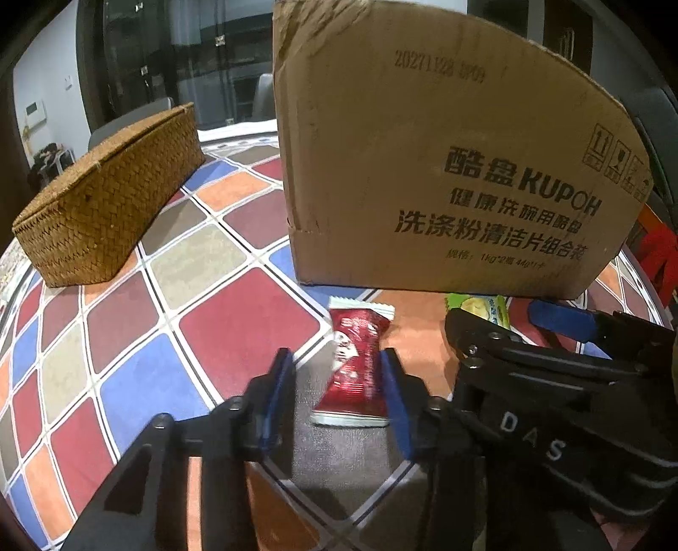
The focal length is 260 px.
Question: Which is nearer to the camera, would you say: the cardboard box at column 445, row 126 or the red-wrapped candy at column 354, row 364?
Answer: cardboard box

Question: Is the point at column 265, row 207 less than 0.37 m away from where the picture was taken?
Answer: Yes.

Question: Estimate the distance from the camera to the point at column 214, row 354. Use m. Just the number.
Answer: 0.131

